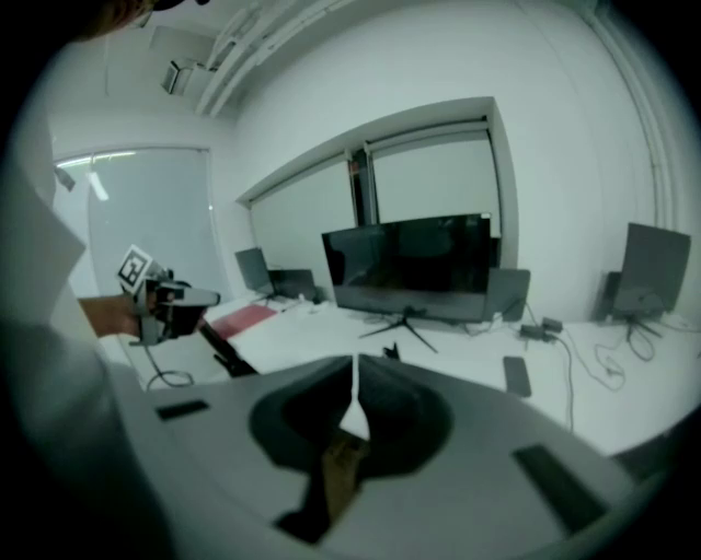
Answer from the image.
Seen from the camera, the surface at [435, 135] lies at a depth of 69 centimeters.
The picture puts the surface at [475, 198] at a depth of 70 centimeters.
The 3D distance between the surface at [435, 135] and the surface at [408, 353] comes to 110 centimeters.
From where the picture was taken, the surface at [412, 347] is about 58 centimeters away.
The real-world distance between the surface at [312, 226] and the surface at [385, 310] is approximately 87 centimeters.
